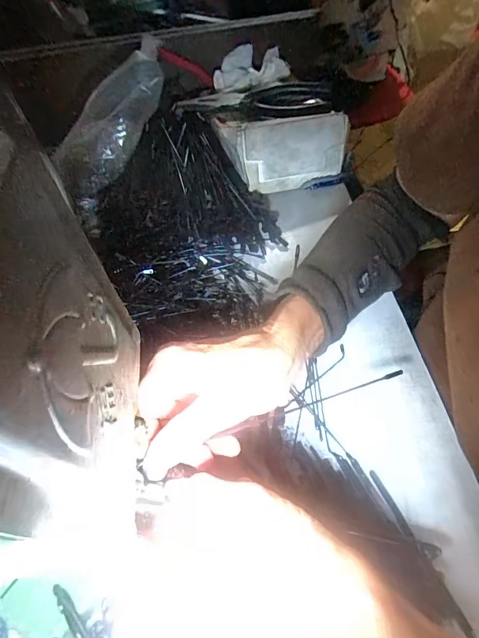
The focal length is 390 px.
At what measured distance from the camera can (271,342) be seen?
9.47 inches

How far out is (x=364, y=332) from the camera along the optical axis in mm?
342

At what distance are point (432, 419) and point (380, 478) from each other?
0.206 feet

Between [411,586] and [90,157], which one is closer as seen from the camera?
[411,586]

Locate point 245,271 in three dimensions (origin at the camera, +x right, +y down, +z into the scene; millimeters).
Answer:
(6, -48, 391)

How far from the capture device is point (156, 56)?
0.39 meters

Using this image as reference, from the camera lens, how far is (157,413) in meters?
0.25

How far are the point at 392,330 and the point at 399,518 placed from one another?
15.0 cm

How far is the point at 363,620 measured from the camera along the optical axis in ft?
0.52

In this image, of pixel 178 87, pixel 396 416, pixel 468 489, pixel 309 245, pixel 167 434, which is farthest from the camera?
pixel 178 87

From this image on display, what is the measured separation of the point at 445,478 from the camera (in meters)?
0.27

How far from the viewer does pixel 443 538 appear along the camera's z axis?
251 millimetres

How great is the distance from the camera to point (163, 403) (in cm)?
24.7

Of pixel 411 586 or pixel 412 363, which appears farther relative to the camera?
pixel 412 363

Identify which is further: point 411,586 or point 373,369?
point 373,369

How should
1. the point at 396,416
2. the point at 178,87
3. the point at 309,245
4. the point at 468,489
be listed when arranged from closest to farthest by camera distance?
1. the point at 468,489
2. the point at 396,416
3. the point at 309,245
4. the point at 178,87

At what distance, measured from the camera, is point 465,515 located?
0.26 m

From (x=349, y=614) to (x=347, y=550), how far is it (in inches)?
0.89

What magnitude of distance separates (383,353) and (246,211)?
199 millimetres

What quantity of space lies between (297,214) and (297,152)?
0.07 meters

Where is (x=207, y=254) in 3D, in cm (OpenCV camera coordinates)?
(-3.4, -6.7, 40.2)

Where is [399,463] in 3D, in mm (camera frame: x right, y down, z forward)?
(115, 105, 280)

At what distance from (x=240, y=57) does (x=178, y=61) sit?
7.8 centimetres
